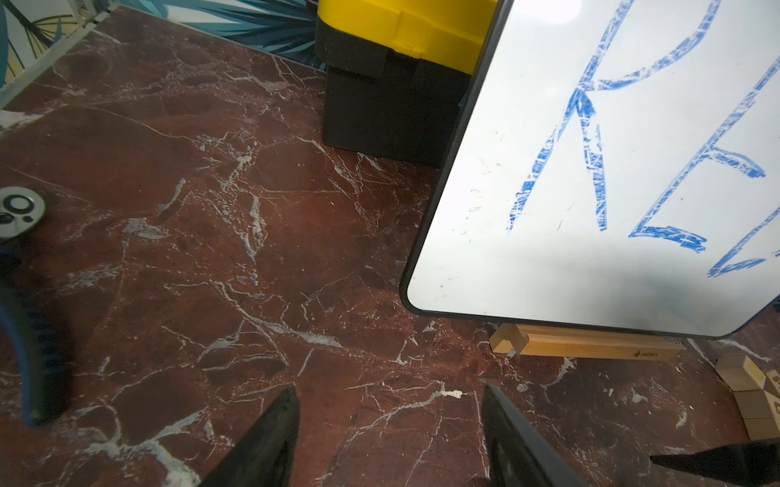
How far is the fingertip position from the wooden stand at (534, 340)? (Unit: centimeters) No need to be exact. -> about 18 centimeters
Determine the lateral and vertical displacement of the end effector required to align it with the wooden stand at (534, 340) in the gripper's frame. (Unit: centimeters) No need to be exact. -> 12 centimeters to the right, then 8 centimeters down
